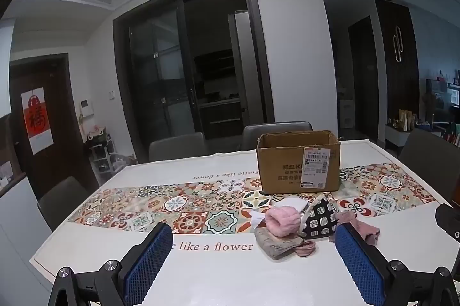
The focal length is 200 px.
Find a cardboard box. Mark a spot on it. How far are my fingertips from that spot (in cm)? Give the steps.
Where the fingertips would meet: pixel (253, 219), depth ≈ 13.1 cm
Cardboard box: pixel (296, 162), depth ≈ 52.4 cm
Ahead = object depth - fingertip depth = 52.4 - 13.1 = 39.3 cm
Right of the fingertips ≈ 11.5 cm
Down from the fingertips ≈ -5.1 cm
Total distance = √(ahead² + right² + down²) = √(39.3² + 11.5² + (-5.1)²) = 41.3 cm
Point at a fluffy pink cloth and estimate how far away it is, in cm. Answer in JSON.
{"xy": [281, 219], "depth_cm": 37.9}
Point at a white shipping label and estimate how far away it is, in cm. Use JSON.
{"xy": [315, 162], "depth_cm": 51.5}
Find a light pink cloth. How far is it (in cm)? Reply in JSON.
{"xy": [370, 234], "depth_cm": 34.7}
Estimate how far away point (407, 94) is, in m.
2.049
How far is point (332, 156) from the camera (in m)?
0.500
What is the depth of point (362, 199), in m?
0.487
